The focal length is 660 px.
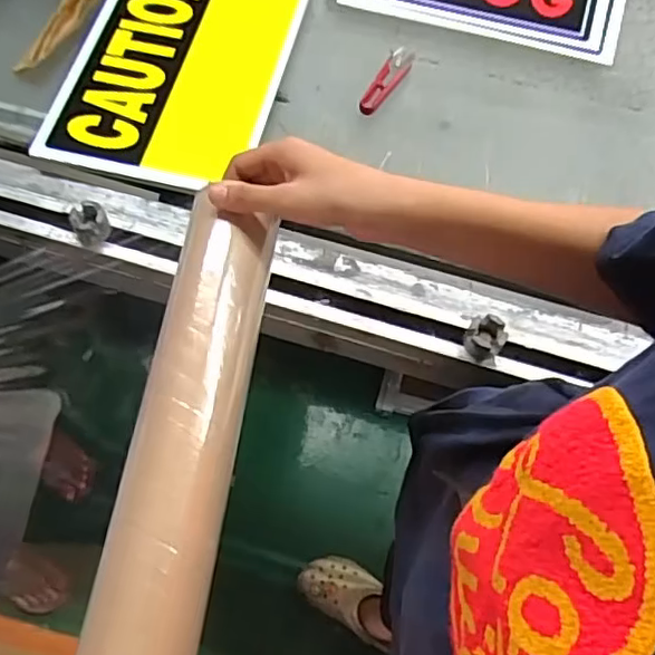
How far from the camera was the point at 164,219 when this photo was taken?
0.741 meters

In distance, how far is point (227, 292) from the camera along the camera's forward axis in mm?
666

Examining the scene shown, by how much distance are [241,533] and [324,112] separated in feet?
2.946

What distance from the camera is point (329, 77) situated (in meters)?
0.825

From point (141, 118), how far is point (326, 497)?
0.902 m

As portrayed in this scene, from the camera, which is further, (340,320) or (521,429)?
(340,320)

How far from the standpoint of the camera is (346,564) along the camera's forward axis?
4.192ft

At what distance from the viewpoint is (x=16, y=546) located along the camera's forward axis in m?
1.280

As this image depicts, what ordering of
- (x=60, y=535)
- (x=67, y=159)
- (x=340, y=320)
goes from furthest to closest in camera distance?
(x=60, y=535)
(x=67, y=159)
(x=340, y=320)

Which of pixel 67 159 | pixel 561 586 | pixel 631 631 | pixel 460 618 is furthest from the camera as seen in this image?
pixel 67 159

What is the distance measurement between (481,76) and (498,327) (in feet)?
1.200

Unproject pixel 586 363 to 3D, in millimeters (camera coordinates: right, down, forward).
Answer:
(254, 36, 655)

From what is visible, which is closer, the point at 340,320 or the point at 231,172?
the point at 231,172

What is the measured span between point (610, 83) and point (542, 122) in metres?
0.106

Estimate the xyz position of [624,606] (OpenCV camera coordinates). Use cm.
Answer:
(9.9, 9.3, 22.1)

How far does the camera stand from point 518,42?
847 millimetres

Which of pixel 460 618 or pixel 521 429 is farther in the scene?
pixel 521 429

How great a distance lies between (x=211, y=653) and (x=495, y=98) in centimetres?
105.2

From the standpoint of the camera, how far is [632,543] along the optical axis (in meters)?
0.226

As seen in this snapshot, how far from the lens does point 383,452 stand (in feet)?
4.673

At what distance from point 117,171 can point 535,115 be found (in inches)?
19.87

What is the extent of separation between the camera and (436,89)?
820 millimetres

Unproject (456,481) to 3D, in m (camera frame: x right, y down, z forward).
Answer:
(0.093, 0.112, 0.476)
